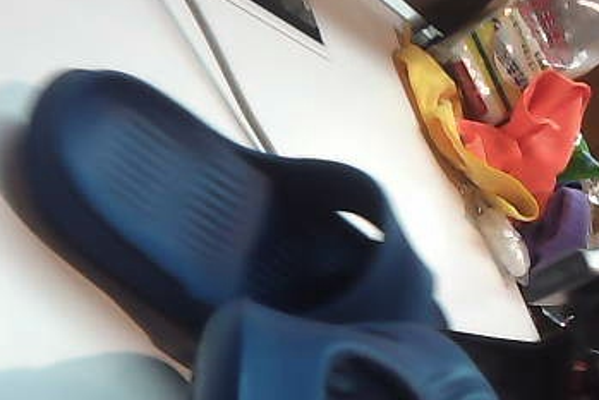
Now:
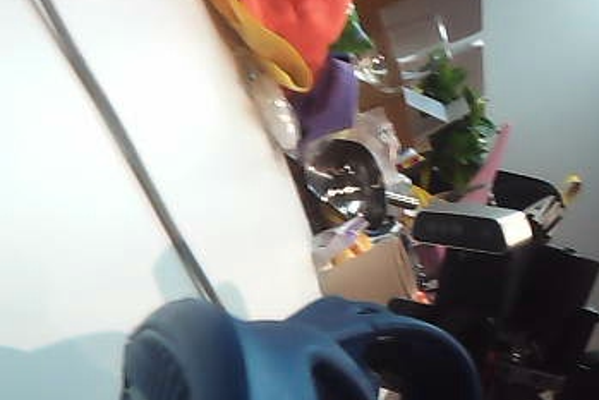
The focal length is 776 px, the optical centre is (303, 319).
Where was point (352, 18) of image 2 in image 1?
[581, 147]
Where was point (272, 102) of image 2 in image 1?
[500, 232]
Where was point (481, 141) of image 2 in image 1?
out of view
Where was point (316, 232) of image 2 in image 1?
hidden
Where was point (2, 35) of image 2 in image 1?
hidden
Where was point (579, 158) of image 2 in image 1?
out of view
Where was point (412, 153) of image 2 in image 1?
out of view
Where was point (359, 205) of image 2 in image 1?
out of view
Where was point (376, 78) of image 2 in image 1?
out of view
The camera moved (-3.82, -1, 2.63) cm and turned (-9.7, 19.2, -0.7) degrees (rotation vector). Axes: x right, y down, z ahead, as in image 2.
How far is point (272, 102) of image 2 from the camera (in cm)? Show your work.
In image 1: (500, 232)
Lens distortion: small
With the camera's turn undone = (500, 232) rotated by (9.7, -19.2, 0.7) degrees = (239, 99)
Disparity in x = 239 − 272 = -33 px
Pixels from centre = 239 − 303 = -64 px
Depth = (focal length × move right − pixels from centre × move ahead) / disparity = (776 × (-3.82) − (-64) × 2.63) / (-33) = (-2964.32 − (-168.32)) / (-33) = -2796 / (-33) = 84.7 cm
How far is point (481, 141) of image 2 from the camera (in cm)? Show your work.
In image 1: out of view, so can't triangulate
Depth by eye ≈ 145.1 cm
